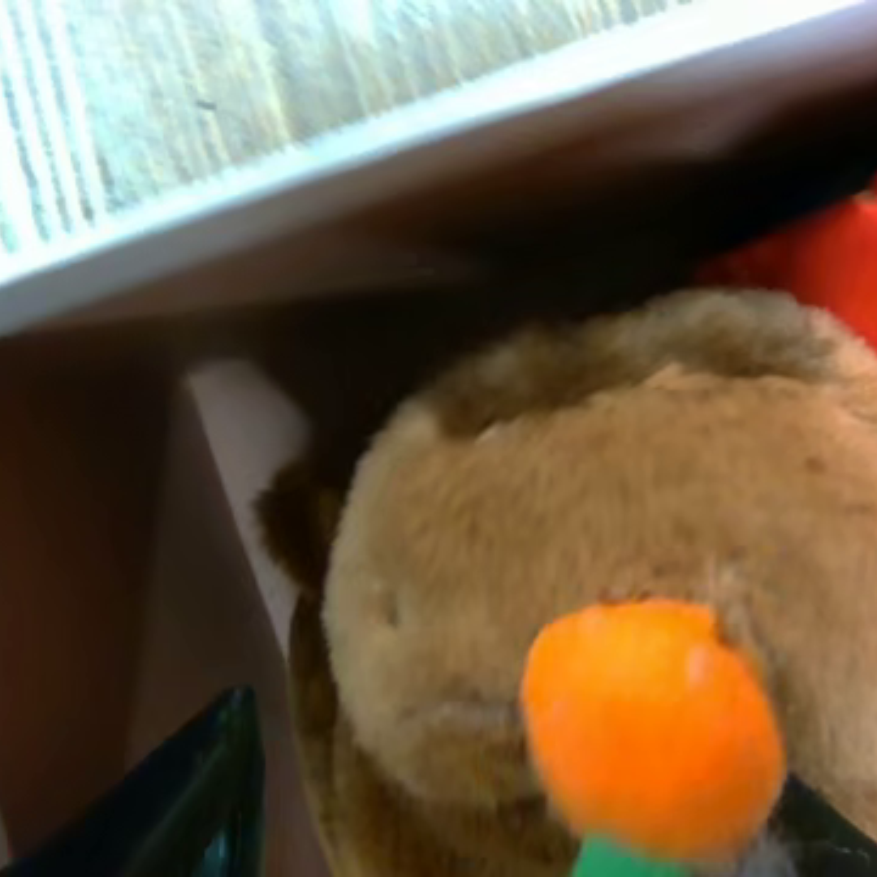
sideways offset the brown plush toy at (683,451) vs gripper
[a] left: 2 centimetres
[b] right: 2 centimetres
[b]
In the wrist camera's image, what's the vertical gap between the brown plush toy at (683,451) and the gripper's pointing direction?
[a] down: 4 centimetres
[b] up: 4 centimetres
[b]
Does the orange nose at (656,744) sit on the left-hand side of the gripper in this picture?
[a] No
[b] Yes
[a]
